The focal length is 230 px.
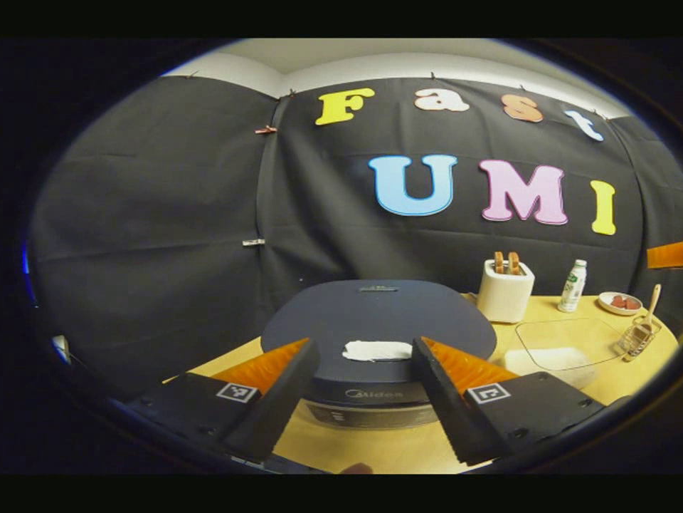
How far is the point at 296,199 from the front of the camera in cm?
92.0

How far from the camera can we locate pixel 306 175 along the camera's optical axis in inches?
33.89

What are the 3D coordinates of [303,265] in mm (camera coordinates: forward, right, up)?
(983, -168, -44)

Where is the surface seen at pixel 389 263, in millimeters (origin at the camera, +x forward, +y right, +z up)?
(849, 183, -32)

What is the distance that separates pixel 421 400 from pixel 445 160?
2.703 ft

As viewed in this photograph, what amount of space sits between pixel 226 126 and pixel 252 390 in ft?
3.48

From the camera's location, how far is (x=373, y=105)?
2.343 ft

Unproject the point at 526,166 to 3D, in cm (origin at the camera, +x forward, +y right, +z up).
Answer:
(57.3, 67.7, 39.9)

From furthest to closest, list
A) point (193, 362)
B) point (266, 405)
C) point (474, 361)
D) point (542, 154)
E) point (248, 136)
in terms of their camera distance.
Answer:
1. point (248, 136)
2. point (193, 362)
3. point (542, 154)
4. point (474, 361)
5. point (266, 405)

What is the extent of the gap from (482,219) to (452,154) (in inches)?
11.58

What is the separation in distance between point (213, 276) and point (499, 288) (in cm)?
96.7

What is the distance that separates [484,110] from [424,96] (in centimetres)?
24.7

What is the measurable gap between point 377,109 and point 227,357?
1.02 m

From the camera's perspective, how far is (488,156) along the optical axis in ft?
2.07

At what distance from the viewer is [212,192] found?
763mm

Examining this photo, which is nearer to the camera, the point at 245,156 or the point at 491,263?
the point at 491,263

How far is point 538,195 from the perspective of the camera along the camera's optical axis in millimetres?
573

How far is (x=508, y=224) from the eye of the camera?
0.66 m

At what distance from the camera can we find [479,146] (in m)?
0.63

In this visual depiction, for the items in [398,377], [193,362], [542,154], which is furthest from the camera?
[193,362]

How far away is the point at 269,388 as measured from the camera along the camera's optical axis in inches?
3.38

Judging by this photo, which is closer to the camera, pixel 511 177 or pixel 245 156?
pixel 511 177
